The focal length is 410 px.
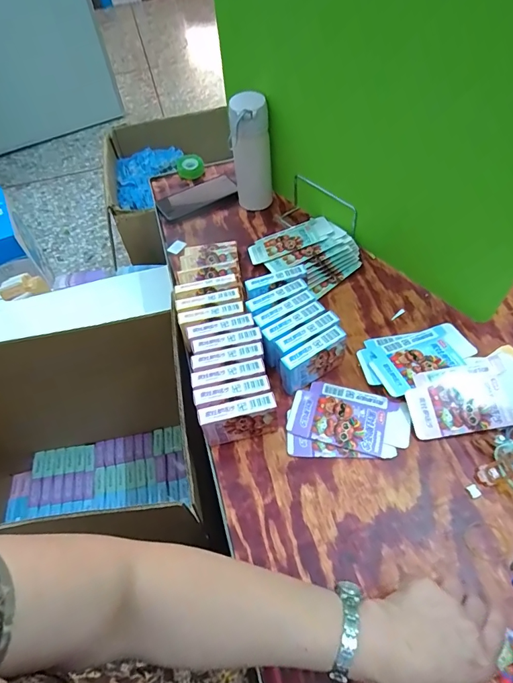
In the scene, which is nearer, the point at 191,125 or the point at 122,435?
the point at 122,435

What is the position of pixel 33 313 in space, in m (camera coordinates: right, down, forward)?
(-0.636, -0.079, 1.160)

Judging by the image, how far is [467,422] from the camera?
0.507 m

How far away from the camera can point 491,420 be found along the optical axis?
50.6 cm

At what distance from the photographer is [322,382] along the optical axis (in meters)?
0.562

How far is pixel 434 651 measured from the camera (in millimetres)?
304

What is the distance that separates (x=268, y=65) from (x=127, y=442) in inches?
34.92

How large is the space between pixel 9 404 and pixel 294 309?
0.638 metres

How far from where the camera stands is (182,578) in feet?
0.977

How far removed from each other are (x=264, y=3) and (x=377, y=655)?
0.916 m

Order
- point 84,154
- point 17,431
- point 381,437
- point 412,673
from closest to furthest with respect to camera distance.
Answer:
point 412,673, point 381,437, point 17,431, point 84,154

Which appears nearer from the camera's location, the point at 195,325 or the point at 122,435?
the point at 195,325

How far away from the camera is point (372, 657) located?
0.963ft

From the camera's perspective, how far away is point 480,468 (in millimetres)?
478

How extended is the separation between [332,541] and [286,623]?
0.550 ft

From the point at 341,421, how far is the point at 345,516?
0.376 feet

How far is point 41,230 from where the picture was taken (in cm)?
187.2

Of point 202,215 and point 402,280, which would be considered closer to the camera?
point 402,280

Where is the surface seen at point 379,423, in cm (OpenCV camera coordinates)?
(15.8, 10.4, 52.1)

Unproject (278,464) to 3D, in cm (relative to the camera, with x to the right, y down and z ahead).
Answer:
(2.7, 15.2, 50.3)

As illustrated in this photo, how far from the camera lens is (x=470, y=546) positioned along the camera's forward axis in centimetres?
43.8

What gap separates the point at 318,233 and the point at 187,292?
25.4cm

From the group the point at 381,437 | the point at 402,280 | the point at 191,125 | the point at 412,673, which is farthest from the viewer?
the point at 191,125
